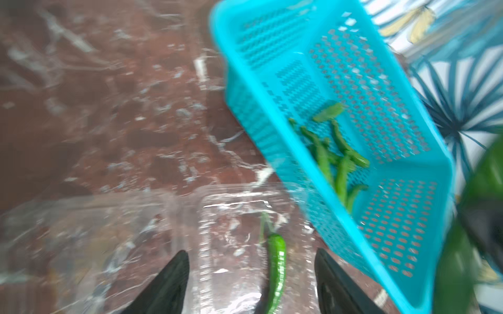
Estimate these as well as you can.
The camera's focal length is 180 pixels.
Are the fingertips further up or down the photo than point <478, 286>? up
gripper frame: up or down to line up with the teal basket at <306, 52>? up
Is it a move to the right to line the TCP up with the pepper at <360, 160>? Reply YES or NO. YES
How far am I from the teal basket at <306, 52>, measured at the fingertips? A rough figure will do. 35 cm
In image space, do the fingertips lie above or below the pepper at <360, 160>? below
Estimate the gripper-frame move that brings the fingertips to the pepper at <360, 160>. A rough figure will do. right: 20 cm, down: 6 cm, forward: 22 cm
